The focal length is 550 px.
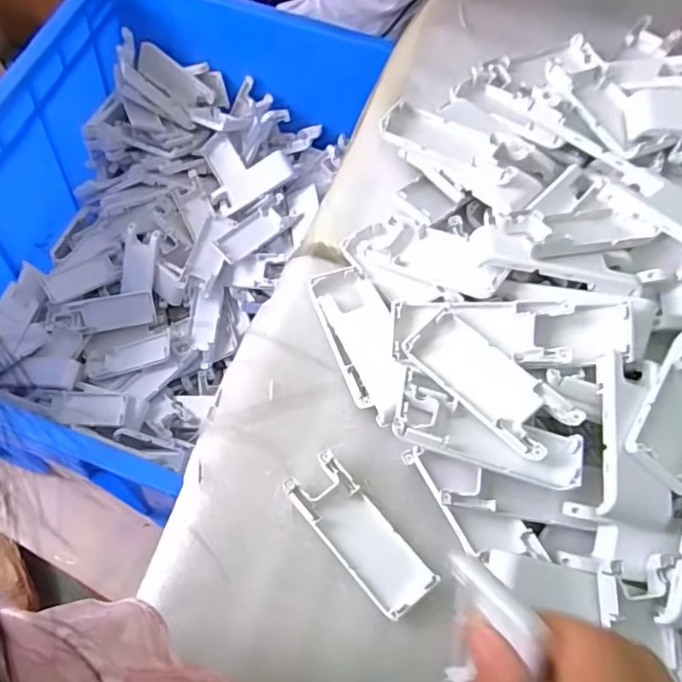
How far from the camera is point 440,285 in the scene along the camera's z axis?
402 millimetres

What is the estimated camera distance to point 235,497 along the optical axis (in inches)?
13.31

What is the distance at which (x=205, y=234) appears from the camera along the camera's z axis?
655 millimetres

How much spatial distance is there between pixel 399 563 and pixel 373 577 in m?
0.02

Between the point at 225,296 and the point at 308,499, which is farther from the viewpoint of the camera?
the point at 225,296

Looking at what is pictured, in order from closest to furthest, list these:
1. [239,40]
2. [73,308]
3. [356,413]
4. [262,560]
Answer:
[262,560]
[356,413]
[73,308]
[239,40]

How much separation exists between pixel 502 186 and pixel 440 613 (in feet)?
0.96

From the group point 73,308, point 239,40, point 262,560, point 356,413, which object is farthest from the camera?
point 239,40

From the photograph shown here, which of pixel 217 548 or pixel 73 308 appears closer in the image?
pixel 217 548

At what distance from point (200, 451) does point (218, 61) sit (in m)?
0.54

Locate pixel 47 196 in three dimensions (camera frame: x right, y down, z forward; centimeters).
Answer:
(-35.0, -16.7, 64.7)

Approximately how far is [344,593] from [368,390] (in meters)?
0.13

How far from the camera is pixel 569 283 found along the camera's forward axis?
0.39 meters

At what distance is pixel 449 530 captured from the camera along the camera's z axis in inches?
13.06

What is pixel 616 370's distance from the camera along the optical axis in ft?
1.15

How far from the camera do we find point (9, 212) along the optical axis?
593mm

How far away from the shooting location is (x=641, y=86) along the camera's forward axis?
1.576 ft

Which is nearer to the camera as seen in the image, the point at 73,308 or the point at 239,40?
the point at 73,308

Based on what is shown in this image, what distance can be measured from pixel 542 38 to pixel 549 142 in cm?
17.2

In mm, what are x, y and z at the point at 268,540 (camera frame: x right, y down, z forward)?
(-46, 127, 328)

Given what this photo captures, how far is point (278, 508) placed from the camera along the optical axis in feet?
1.11

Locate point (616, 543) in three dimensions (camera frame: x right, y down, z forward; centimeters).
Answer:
(15.6, 11.9, 32.4)

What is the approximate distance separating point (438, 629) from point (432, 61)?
0.48 m
